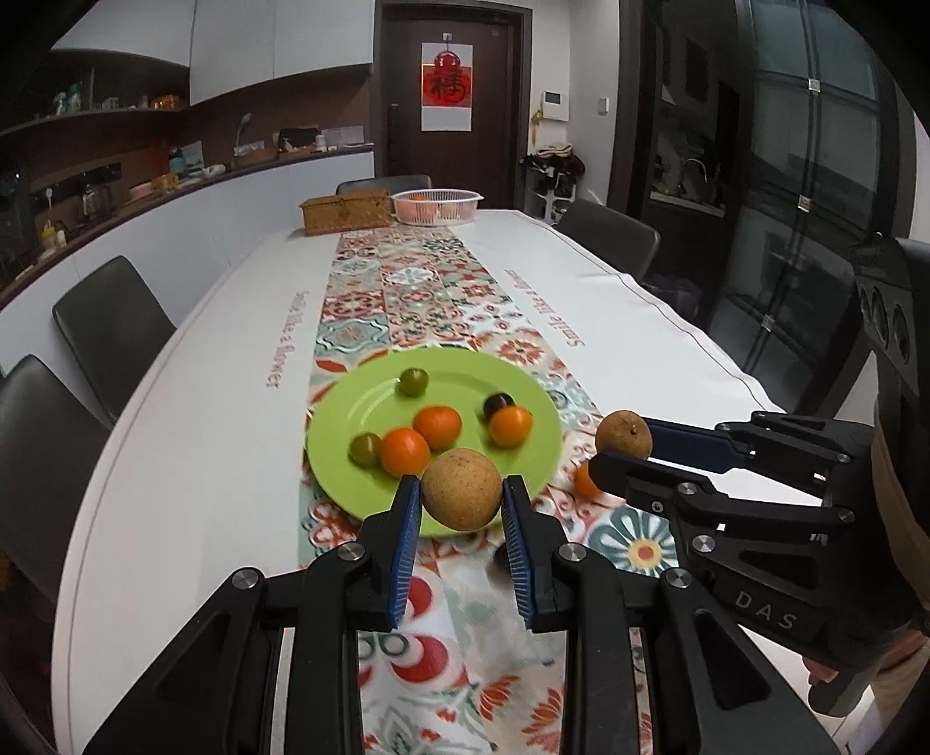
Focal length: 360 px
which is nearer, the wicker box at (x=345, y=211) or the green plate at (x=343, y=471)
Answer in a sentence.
Of the wicker box at (x=345, y=211) and the green plate at (x=343, y=471), nearest the camera position is the green plate.
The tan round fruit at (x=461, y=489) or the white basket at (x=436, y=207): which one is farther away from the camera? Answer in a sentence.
Of the two, the tan round fruit at (x=461, y=489) and the white basket at (x=436, y=207), the farther is the white basket.
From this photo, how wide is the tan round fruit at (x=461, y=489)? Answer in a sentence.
The width across the tan round fruit at (x=461, y=489) works out to 26 mm.
